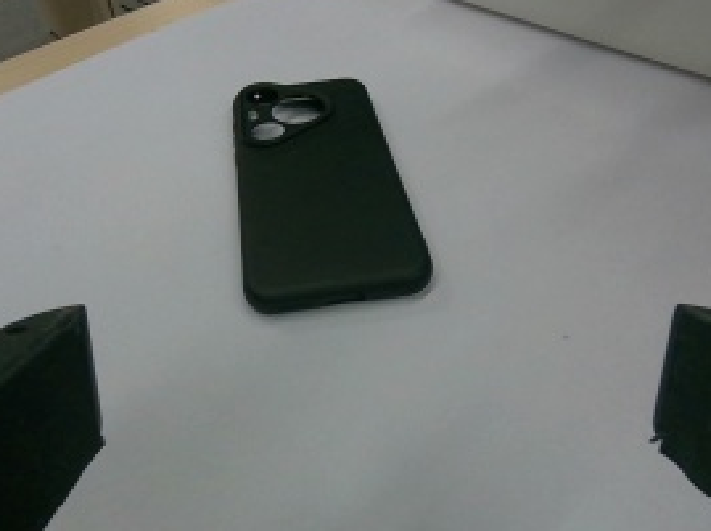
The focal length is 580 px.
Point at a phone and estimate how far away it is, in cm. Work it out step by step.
Position in the image: (329, 196)
Endpoints: (239, 199), (403, 190)
Size in the image = √((403 - 239)² + (199 - 190)²) = 164 px
True size ≈ 7.6 cm
Depth = focal length × true size / size in the image = 580 × 7.6 / 164 = 26.9 cm
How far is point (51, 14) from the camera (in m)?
1.840
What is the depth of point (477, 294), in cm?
23.5
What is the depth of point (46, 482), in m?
0.075
